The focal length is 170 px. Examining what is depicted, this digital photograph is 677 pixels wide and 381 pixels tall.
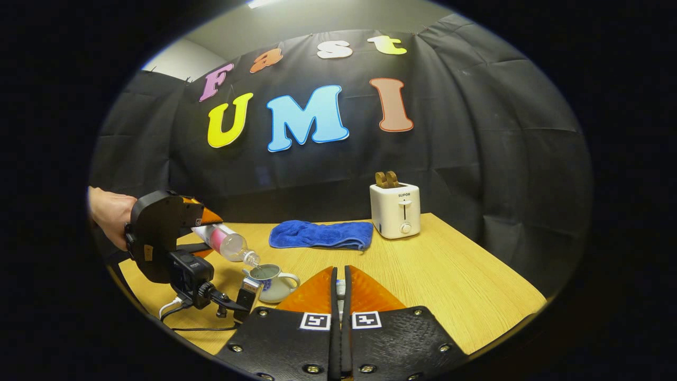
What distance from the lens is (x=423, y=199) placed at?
0.629 meters

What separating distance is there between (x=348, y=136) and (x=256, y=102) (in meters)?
0.511

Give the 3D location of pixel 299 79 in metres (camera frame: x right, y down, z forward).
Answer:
(-0.192, -0.618, 0.598)

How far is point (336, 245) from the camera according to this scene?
0.436 meters

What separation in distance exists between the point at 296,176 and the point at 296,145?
0.467ft

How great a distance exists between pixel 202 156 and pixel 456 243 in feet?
3.790

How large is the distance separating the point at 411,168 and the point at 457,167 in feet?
0.670

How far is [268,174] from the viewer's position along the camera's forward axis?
672mm

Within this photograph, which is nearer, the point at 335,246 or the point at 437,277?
the point at 437,277

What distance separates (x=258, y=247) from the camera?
468 mm

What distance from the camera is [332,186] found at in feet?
2.155

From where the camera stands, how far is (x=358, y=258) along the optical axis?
371 mm

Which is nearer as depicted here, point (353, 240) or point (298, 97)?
point (353, 240)

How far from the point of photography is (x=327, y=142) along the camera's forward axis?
0.626 meters

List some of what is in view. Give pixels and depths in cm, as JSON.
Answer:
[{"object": "bench", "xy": [449, 286], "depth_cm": 19.8}, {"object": "teapot", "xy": [271, 280], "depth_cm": 21.5}]

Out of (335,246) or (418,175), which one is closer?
(335,246)

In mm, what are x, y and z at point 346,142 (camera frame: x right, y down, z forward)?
(22, -230, 621)

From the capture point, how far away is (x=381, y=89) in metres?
0.570
